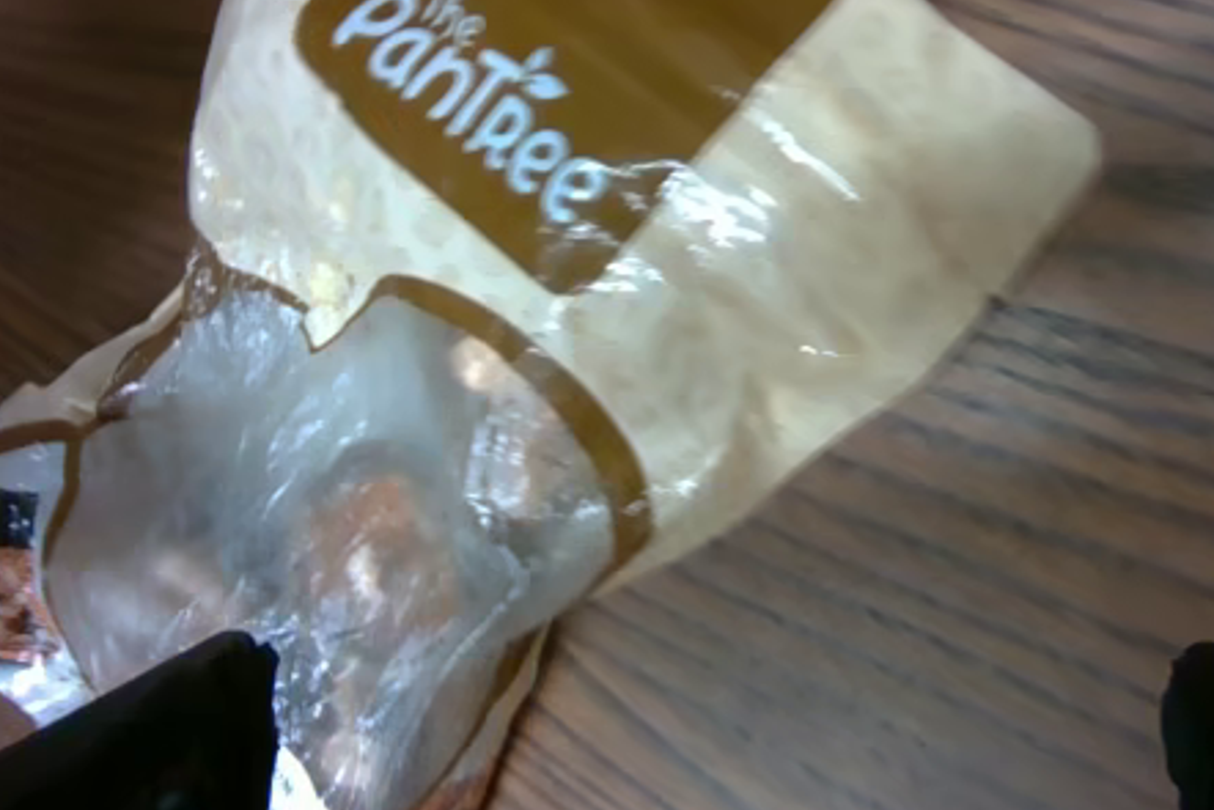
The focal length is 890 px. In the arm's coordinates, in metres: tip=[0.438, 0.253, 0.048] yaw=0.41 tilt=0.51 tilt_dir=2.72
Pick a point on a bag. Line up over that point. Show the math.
Bag: at (630, 185)
Where the gripper would land: (859, 556)
Error right in the picture ≈ -0.026 m
Error up in the picture ≈ 0.057 m
Picture right, in the arm's axes = (cos(yaw), sin(yaw)) = (cos(0.41), sin(0.41)) = (0.917, 0.399)
Picture up, in the arm's axes = (-sin(yaw), cos(yaw)) = (-0.399, 0.917)
Move = error right * picture right + error up * picture up = -0.026 * (0.917, 0.399) + 0.057 * (-0.399, 0.917) = (-0.047, 0.042) m
New position = tip + move = (0.438, 0.253) + (-0.047, 0.042) = (0.391, 0.295) m
Distance to move = sqrt((-0.047)^2 + 0.042^2) = 0.063 m
Lined up to begin with (within 0.02 m)? 0.063 >= 0.02, so no
